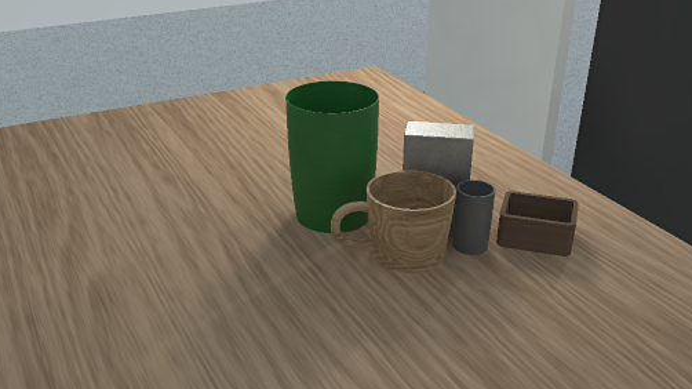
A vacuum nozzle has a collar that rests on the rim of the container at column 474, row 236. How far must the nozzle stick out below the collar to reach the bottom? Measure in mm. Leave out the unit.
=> 70
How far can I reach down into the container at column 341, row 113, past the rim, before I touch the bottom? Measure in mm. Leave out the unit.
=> 145
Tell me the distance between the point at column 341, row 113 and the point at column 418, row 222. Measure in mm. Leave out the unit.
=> 141
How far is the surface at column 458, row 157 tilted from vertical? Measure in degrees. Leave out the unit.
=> 0
